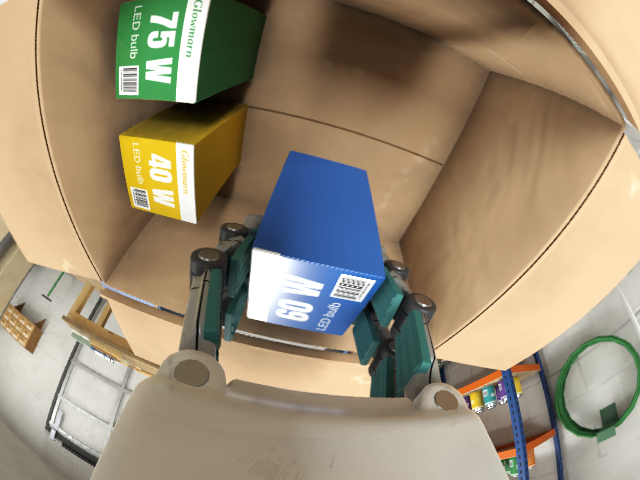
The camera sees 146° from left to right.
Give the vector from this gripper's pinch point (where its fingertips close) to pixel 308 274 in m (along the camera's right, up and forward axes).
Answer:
(0.002, 0.005, -0.033)

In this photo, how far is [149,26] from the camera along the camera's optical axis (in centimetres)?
7.8

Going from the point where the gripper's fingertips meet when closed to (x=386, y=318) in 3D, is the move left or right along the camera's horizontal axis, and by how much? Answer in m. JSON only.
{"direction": "right", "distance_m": 0.037}

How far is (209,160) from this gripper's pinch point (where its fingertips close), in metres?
0.108

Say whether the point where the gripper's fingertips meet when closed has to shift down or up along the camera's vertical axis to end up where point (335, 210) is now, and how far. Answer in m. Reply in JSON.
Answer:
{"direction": "up", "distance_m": 0.038}

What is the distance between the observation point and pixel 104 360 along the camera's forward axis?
6.681 feet

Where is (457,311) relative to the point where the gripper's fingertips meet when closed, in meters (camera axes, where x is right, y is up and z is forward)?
(0.115, -0.035, 0.026)

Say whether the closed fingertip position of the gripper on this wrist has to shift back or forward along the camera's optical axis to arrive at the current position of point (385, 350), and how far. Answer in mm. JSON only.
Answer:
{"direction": "back", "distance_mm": 40}

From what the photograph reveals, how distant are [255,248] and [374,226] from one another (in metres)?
0.069

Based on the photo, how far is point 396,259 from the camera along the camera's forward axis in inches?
11.38

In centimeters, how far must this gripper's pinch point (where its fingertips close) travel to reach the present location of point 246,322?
7.8

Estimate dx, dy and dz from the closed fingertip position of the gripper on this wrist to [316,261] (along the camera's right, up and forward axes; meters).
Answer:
(0.005, 0.012, -0.037)

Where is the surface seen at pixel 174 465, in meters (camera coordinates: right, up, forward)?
(-0.022, -0.035, 0.023)

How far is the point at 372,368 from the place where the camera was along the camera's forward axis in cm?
11.3

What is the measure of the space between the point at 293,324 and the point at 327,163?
11.8 cm

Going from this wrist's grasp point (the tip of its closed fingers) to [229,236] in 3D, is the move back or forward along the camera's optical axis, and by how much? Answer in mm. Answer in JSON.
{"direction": "back", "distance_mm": 32}

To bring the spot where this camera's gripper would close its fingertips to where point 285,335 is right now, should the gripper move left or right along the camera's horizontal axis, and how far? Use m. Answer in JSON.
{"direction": "left", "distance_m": 0.020}

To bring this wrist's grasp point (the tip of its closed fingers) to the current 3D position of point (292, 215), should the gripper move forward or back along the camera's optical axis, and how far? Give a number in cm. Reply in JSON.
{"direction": "back", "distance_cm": 1.9}

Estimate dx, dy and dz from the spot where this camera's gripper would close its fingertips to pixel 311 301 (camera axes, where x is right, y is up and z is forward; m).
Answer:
(0.002, -0.011, -0.018)

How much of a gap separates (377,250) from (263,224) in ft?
0.191
